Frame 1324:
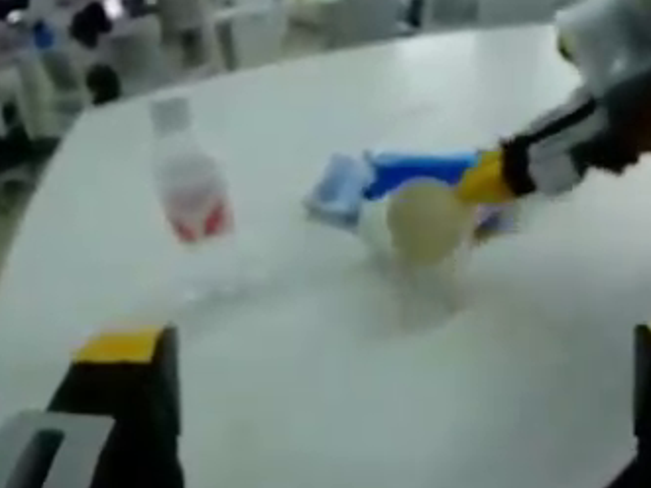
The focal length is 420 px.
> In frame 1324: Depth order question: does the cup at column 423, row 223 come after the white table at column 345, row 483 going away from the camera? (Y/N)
Y
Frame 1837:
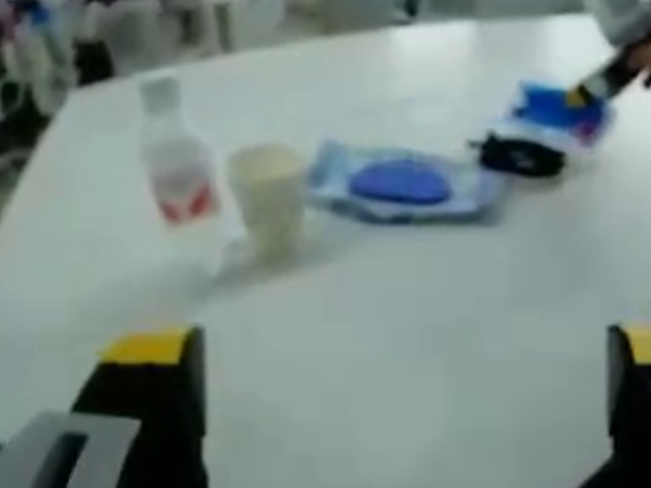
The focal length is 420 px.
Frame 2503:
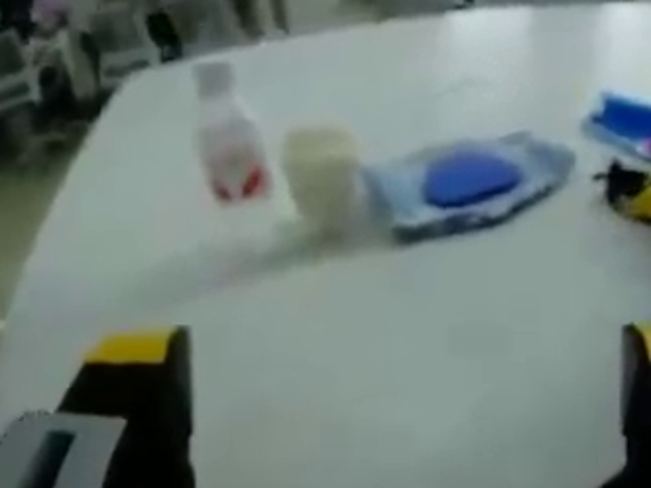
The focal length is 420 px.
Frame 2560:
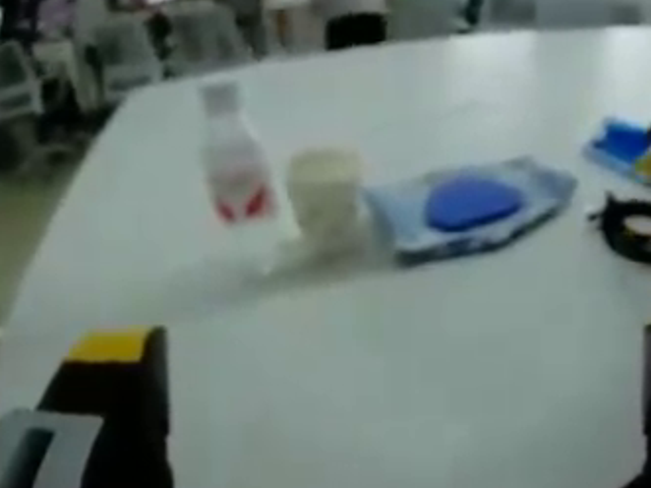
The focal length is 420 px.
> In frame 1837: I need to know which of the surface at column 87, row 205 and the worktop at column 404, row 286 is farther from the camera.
The surface at column 87, row 205
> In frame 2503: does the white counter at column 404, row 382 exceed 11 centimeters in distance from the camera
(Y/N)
Y
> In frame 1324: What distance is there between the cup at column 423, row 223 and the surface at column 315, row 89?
64.1 centimeters
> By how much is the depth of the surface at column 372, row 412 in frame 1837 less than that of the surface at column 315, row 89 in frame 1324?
59.5 centimeters
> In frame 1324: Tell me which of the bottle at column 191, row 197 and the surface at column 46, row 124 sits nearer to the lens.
The bottle at column 191, row 197
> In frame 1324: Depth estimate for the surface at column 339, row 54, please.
110.9 centimeters
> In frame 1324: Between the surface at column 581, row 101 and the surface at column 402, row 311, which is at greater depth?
The surface at column 402, row 311
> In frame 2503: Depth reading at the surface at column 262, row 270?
36.3 centimeters
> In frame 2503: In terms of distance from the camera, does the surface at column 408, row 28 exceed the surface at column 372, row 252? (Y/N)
Y
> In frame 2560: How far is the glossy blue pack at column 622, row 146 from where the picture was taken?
44.6 centimeters
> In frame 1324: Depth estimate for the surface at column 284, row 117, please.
72.1 centimeters
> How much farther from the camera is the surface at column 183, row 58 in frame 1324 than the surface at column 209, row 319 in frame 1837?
221.9 centimeters
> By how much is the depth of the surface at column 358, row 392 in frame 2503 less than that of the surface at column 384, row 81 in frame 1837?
49.1 centimeters
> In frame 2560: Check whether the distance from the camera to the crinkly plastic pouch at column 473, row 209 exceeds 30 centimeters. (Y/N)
Y
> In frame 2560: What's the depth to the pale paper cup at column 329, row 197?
34.6 centimeters
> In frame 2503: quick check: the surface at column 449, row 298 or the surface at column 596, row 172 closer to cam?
The surface at column 449, row 298
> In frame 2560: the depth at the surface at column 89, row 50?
230.7 centimeters
